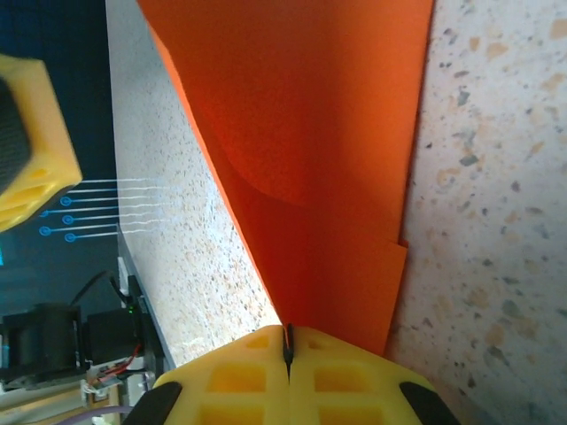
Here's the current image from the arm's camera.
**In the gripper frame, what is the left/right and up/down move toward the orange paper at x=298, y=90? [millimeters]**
Go 2mm to the right and 62mm up.

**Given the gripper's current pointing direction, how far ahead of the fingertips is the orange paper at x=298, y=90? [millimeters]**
Still 20mm.

